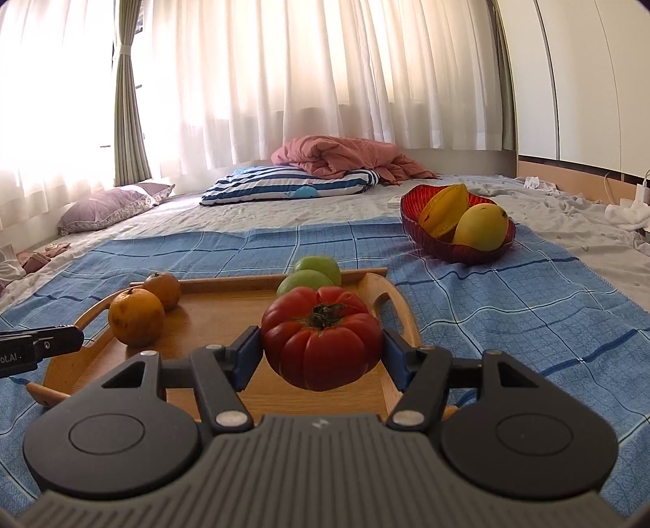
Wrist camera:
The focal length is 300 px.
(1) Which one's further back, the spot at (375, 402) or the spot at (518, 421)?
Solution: spot at (375, 402)
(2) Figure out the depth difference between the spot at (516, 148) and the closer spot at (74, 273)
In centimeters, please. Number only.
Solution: 91.1
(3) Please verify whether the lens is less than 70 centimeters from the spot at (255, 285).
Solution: Yes.
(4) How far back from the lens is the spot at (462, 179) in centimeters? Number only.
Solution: 134.2
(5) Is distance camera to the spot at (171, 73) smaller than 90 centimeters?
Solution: No.
